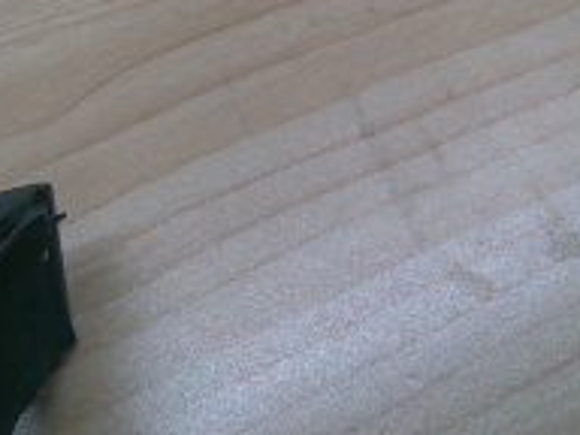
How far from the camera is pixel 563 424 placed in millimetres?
93

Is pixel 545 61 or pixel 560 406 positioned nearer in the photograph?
pixel 560 406

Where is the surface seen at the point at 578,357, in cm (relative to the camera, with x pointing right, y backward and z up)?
(4.3, -9.6, -2.1)

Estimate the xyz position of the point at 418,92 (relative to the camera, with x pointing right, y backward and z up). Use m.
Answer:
(0.023, -0.115, 0.022)

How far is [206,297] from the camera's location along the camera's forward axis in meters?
0.103

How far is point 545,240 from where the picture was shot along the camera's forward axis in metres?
0.104

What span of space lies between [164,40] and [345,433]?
0.075 metres

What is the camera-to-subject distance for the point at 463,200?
0.107 metres

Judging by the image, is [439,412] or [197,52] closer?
[439,412]

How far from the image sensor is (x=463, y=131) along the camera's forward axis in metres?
0.111

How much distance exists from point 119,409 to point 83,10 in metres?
0.074

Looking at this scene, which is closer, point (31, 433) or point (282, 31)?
point (31, 433)

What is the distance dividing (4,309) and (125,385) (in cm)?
2.9

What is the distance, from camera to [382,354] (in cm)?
9.8

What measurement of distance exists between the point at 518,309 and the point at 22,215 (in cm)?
7.1

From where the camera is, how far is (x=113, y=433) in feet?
0.314

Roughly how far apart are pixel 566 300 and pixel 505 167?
0.024m

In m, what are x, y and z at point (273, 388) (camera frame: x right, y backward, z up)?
(-0.002, -0.097, -0.025)

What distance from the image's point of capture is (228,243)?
4.17 inches

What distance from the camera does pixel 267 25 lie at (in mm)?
121

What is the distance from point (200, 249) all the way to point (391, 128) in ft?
0.125
